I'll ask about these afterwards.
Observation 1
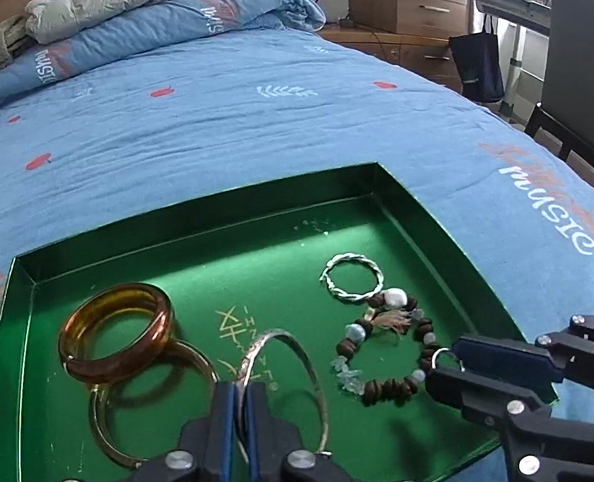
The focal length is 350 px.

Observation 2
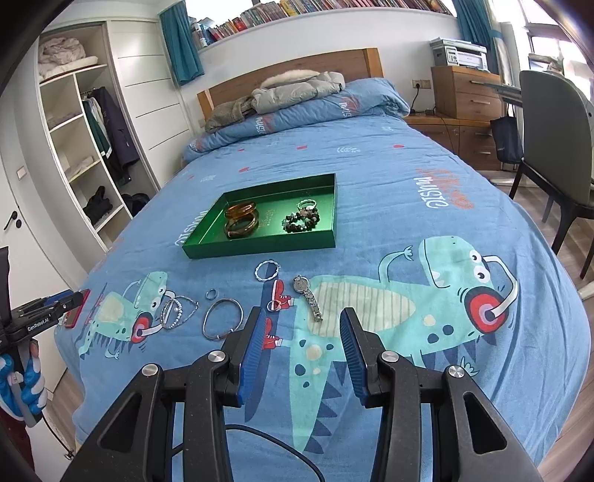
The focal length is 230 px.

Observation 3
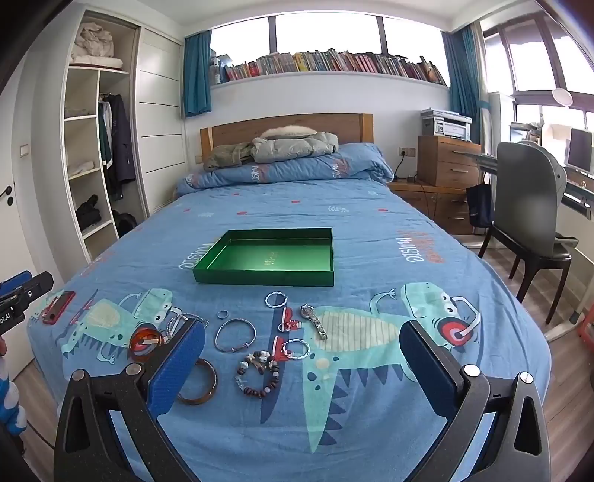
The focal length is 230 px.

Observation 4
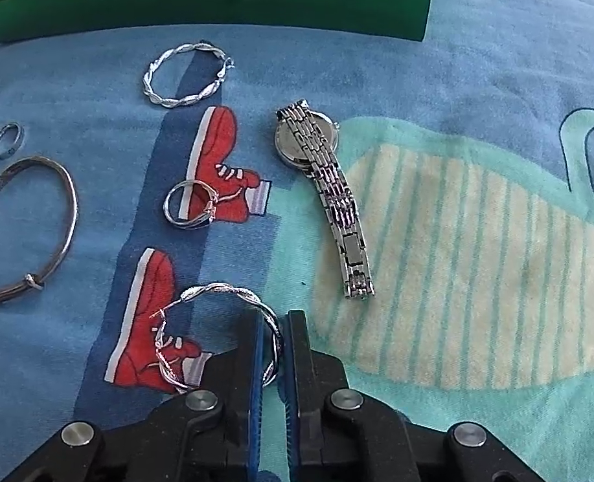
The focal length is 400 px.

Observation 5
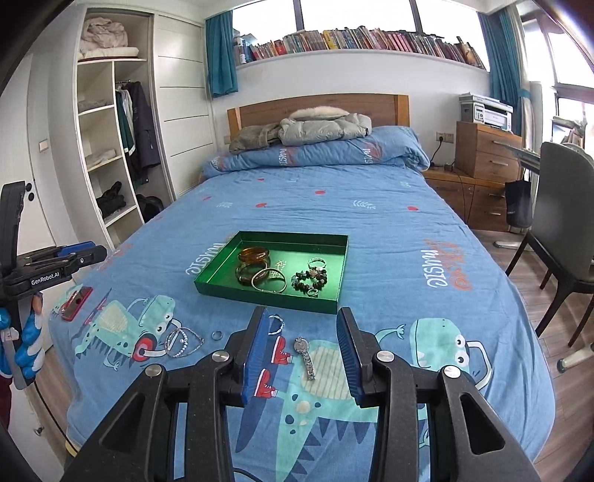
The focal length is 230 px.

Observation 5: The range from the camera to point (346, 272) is 47.8 cm.
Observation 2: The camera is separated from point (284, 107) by 122.9 cm.
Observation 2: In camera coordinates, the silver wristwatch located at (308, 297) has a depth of 30.2 cm.
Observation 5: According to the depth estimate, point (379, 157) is 129.4 cm from the camera.
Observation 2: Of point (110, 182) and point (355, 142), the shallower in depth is point (355, 142).
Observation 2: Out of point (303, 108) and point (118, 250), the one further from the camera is point (303, 108).
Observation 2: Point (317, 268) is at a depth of 33.4 cm.
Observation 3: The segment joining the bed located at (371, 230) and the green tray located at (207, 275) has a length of 48.3 cm.
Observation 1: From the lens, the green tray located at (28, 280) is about 21.3 cm away.
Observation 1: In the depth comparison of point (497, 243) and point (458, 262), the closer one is point (458, 262).
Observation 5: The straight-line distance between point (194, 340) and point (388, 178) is 111.8 cm.
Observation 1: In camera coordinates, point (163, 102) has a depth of 51.4 cm.
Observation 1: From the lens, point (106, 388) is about 16.2 cm away.
